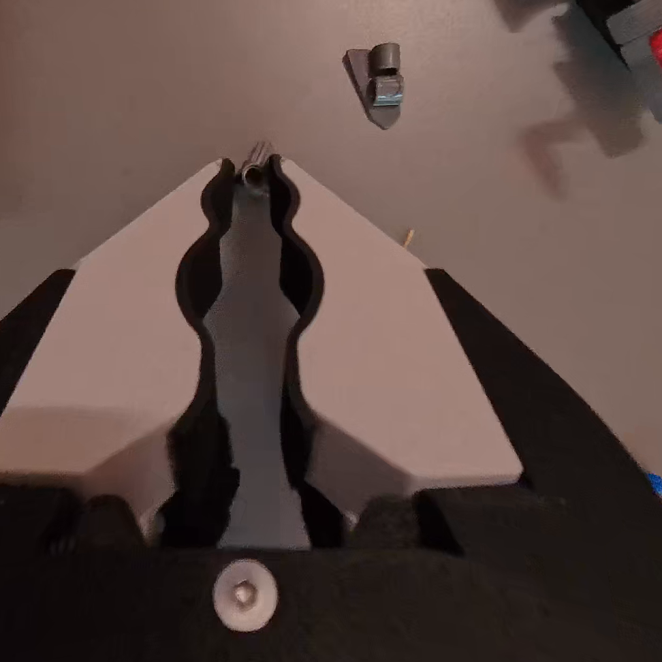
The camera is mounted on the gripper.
How much distance separates the camera from point x=652, y=608?
[A] 116 mm
[B] 210 mm
[C] 64 mm
C
How far away does point x=477, y=241 sit from the point where this was shot?
[A] 357 mm
[B] 776 mm
[C] 164 mm
[D] 1686 mm
C
In three-dimensional space, how far apart are point x=410, y=444 and point x=462, y=27?
[A] 46 mm
[B] 92 mm
[C] 130 mm
[D] 65 mm
C
Give me the range from the camera to point x=410, y=444.
[A] 51 mm
[B] 73 mm
[C] 148 mm
[D] 104 mm
B
Is distance camera to point x=482, y=176 smaller than 100 mm?
[A] No
[B] Yes
A
What is the true 3D distance from point x=305, y=55 to point x=477, y=241?
[A] 41 mm
[B] 73 mm
[C] 130 mm
B
Tell me the distance from the camera to point x=462, y=27.
[A] 771 mm
[B] 447 mm
[C] 259 mm
[D] 150 mm
D
Range to point x=305, y=55?
[A] 144 mm
[B] 66 mm
[C] 30 mm
A
